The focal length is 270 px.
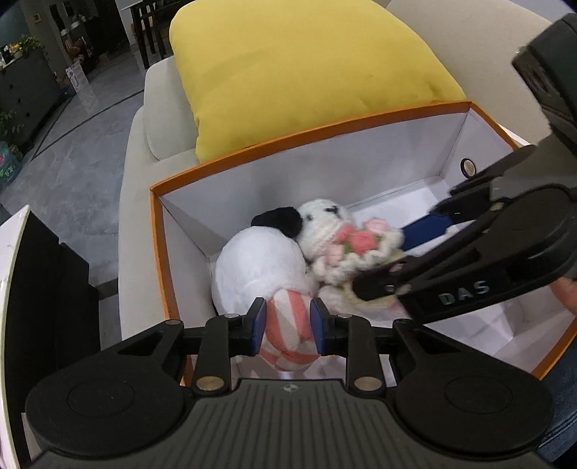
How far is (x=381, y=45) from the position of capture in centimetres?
31.9

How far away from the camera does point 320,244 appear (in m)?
0.201

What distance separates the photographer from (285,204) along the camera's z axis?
0.783 feet

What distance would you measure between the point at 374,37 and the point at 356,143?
0.891 feet

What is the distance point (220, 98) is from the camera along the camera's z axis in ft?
1.031

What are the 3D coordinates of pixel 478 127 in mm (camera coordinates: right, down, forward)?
(178, -108, 192)

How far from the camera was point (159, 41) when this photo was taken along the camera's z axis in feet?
5.677

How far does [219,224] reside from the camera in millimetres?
229

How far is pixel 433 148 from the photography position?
236 millimetres

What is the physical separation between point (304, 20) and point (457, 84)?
26.2cm

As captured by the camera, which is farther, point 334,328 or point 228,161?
point 228,161

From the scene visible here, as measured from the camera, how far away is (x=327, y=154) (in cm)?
21.2

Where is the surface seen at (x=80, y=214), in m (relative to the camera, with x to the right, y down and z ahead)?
(-0.922, -0.118, 0.910)

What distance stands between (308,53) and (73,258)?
30.16 inches

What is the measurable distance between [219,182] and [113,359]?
159mm

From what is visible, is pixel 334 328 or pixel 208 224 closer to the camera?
pixel 334 328

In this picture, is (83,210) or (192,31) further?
(83,210)

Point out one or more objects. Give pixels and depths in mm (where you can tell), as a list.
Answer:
- crocheted bunny (325, 226)
- orange-rimmed box (361, 121): 197 mm
- white plush toy (261, 263)
